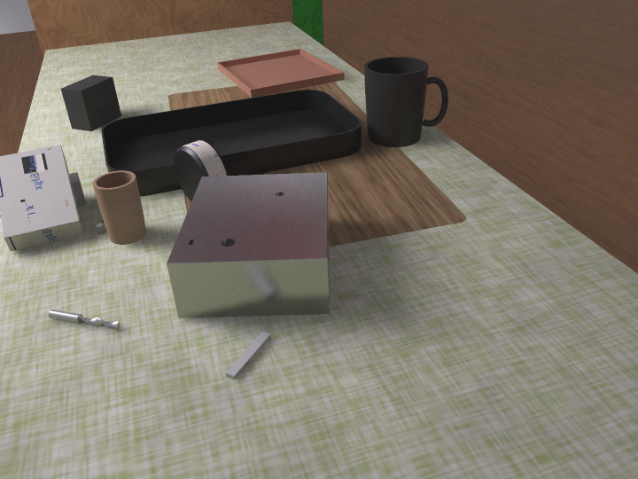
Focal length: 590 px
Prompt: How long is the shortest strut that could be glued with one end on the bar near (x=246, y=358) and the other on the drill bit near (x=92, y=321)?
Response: 0.14 m

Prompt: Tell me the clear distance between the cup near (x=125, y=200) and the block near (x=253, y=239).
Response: 0.08 m

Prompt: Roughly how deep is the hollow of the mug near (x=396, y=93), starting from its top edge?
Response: 0.12 m

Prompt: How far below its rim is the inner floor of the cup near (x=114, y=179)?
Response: 0.07 m

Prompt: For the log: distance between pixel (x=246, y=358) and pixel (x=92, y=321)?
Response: 0.17 m

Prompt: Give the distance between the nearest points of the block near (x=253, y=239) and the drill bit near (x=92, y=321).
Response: 0.06 m

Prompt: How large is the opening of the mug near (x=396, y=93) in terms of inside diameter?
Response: 0.09 m

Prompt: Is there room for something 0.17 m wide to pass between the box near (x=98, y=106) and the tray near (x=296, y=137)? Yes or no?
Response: no

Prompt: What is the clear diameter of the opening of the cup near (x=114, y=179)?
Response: 0.04 m

